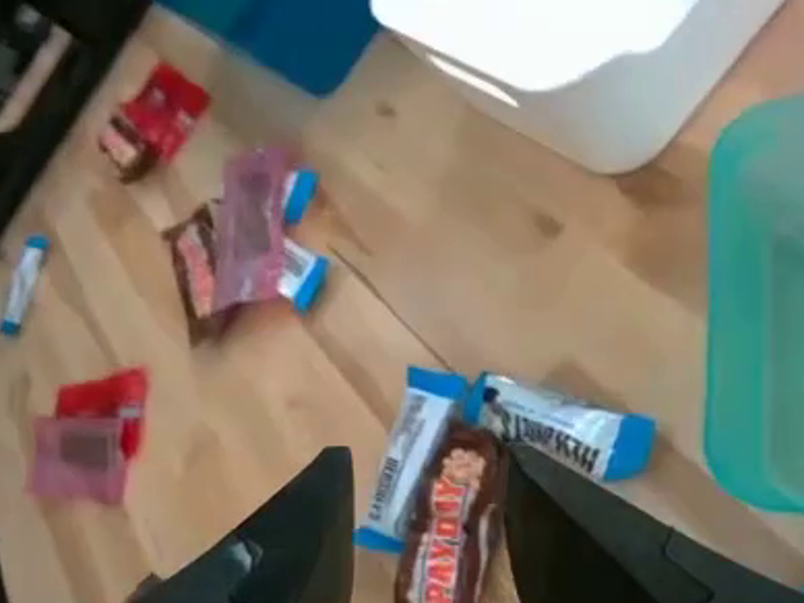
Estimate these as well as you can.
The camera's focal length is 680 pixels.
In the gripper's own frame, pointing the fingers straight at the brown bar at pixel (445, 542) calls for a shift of 0.02m right and 0.11m down.
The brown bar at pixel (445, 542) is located 0.18m from the end effector's fingertips.
